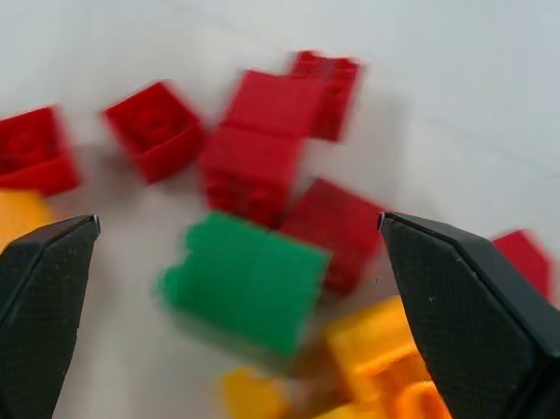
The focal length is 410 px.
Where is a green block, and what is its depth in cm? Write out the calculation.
Position in the image: (246, 279)
Edges: (223, 329), (265, 228)
Size in pixels = sqrt((265 - 223)^2 + (329 - 228)^2) = 109 px
Physical size: about 3.1 cm
Depth = focal length * physical size / size in pixels = 410 * 3.1 / 109 = 11.7 cm
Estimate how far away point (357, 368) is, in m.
0.109
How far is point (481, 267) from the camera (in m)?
0.067
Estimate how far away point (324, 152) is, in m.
0.176
